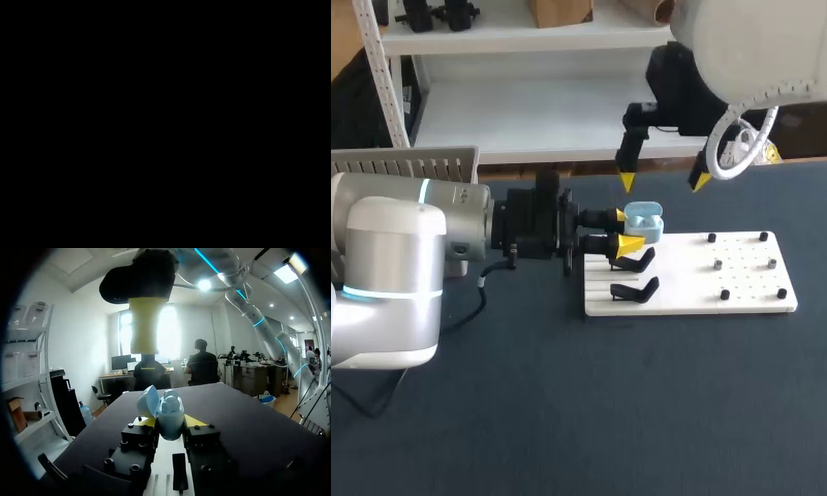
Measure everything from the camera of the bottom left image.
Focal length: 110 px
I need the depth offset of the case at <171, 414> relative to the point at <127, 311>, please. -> Just about -2.59m.
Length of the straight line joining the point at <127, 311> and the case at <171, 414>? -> 3.46m or so.
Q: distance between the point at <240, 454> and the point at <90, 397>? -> Around 2.53m, point to point.
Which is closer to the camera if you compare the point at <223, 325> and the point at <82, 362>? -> The point at <82, 362> is nearer.
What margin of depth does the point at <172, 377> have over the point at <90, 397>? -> The gap is 0.78m.
